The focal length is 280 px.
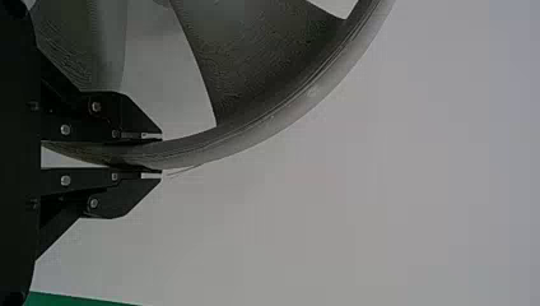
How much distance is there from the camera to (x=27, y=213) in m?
0.073

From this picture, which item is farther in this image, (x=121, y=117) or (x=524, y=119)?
(x=524, y=119)

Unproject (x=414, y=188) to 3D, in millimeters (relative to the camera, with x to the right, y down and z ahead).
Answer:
(122, 28, 233)

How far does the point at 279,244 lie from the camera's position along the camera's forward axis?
248 mm

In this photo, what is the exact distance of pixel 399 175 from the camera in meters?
0.234

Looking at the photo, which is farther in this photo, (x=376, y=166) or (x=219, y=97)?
(x=376, y=166)

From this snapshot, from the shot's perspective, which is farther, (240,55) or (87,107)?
(240,55)

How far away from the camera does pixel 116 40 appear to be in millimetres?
168

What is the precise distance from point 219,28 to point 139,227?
0.669ft

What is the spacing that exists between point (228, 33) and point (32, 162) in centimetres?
10.4

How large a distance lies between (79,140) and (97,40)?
0.081 meters

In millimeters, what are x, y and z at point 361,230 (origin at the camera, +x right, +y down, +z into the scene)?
(78, 65, 240)

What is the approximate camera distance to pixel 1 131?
2.68 inches

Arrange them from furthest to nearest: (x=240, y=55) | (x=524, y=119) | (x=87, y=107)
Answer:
(x=524, y=119) → (x=240, y=55) → (x=87, y=107)

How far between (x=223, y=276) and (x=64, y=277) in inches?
6.38

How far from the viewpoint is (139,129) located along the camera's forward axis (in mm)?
133

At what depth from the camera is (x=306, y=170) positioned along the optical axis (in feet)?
0.793

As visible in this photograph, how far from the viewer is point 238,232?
0.251m

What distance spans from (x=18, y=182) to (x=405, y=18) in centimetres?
26.5

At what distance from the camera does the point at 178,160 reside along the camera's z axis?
12.9 centimetres

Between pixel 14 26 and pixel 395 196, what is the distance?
0.817 ft

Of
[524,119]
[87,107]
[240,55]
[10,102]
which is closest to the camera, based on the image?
[10,102]

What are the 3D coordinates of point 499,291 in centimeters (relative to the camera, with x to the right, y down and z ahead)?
(19.4, 11.5, 23.1)
